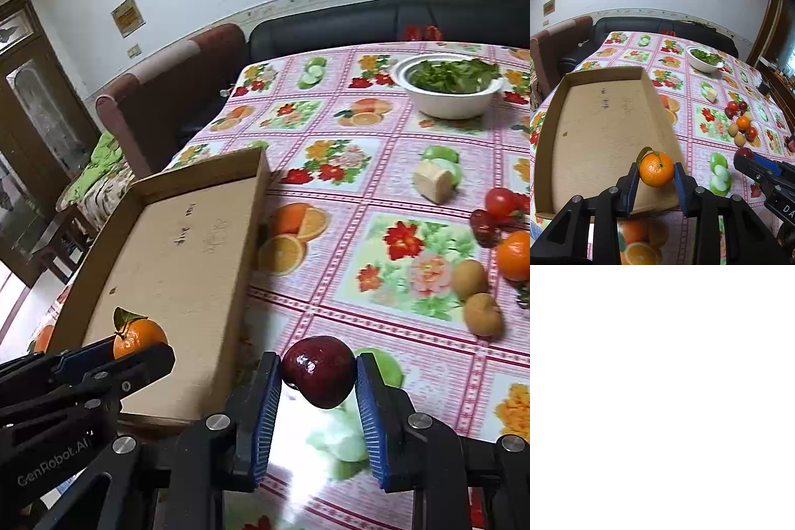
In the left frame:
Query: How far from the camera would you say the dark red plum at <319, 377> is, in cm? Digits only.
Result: 10.6
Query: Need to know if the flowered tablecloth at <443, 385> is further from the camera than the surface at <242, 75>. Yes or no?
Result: no
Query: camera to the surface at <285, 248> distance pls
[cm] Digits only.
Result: 27.9
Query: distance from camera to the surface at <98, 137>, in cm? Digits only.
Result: 291.0
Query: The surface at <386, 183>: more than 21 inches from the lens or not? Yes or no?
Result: no
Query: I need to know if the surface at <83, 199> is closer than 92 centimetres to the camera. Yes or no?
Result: no
